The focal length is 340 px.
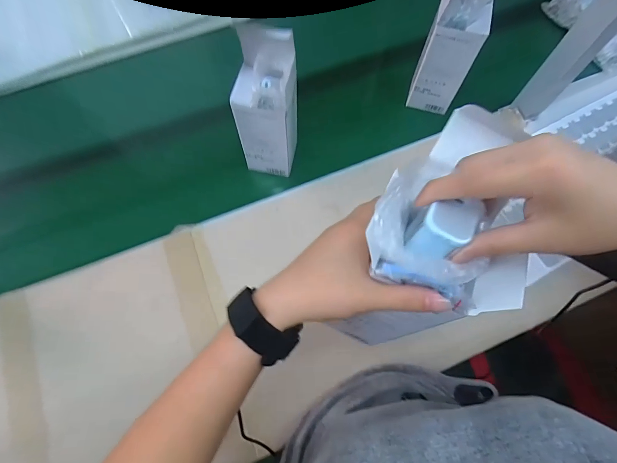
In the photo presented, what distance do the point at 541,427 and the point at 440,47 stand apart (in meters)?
0.51

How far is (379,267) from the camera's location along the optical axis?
0.22 m

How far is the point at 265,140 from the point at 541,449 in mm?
454

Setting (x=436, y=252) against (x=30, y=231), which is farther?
(x=30, y=231)

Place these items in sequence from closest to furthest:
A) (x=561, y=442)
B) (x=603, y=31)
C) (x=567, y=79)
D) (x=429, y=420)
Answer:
(x=561, y=442)
(x=429, y=420)
(x=603, y=31)
(x=567, y=79)

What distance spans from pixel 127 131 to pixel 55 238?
1.031ft

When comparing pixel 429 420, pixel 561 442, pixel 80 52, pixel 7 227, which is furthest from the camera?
pixel 7 227

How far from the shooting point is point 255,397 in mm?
459

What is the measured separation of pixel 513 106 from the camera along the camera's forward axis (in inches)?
23.85

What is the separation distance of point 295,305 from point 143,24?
738mm

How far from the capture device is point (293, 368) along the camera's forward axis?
0.49 m

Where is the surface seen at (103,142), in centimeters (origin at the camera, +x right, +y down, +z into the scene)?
(-51.2, -22.1, 84.1)

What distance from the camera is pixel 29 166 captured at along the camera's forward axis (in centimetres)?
75.6

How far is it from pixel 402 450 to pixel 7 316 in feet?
1.77

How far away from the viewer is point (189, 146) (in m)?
0.93

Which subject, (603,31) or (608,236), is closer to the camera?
(608,236)

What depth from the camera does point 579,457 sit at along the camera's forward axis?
0.539ft

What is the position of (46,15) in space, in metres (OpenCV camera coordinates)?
(-0.561, -0.462, 0.722)

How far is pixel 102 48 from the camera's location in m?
0.70

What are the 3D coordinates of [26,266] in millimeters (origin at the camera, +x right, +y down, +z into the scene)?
(-669, 82, 801)

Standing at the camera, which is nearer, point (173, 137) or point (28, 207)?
point (28, 207)

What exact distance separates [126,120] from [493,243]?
2.944 feet

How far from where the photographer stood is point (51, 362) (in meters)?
0.47
